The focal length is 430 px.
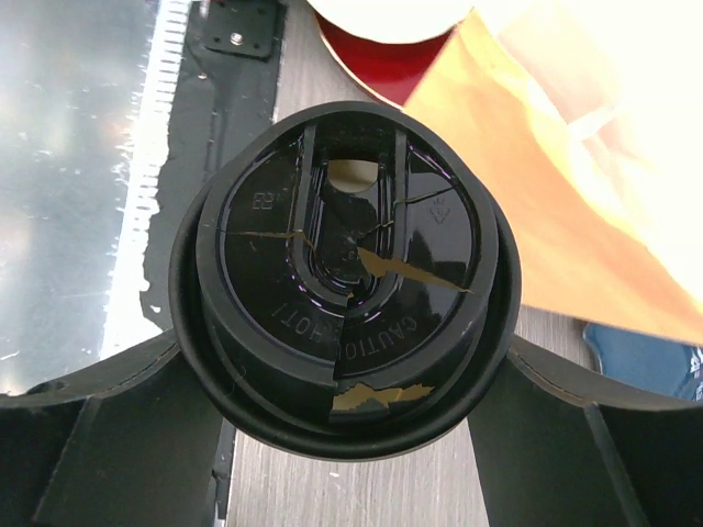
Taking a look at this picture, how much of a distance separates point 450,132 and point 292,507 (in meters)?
0.359

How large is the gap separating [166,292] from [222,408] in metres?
0.349

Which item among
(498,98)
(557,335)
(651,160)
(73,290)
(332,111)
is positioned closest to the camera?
(332,111)

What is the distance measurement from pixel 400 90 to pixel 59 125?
13.34 inches

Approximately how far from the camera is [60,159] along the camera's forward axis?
16.06 inches

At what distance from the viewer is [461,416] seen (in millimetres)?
90

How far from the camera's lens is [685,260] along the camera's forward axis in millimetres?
294

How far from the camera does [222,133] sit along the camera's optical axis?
0.433m

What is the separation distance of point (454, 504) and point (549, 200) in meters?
0.337

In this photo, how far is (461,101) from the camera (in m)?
0.225

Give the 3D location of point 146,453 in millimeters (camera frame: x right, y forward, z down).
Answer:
(-40, 82, 37)

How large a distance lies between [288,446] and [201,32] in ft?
1.541

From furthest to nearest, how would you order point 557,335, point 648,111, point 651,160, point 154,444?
point 557,335 → point 651,160 → point 648,111 → point 154,444

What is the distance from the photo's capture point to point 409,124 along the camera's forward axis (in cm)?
11.0

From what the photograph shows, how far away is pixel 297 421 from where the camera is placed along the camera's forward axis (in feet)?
0.296

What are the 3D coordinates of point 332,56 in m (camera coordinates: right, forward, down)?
(-0.023, 0.461, -0.223)

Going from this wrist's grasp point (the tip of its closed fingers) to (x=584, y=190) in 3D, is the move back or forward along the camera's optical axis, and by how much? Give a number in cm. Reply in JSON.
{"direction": "forward", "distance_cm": 3.9}

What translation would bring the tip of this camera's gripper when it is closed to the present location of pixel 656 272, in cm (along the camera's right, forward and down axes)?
(14.3, 4.7, -1.3)

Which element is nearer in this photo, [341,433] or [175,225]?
[341,433]

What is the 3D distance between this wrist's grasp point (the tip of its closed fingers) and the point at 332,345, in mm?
66

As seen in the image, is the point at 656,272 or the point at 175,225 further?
the point at 175,225

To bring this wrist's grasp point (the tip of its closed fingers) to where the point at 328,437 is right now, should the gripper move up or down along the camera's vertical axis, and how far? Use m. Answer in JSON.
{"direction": "down", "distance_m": 0.018}

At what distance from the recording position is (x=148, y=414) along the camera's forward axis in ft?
0.270

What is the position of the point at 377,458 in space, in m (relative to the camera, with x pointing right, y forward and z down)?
(0.005, 0.088, 0.040)

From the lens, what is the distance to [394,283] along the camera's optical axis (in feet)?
0.302

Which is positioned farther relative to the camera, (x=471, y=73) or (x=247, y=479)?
(x=247, y=479)

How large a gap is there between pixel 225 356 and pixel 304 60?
0.434 m
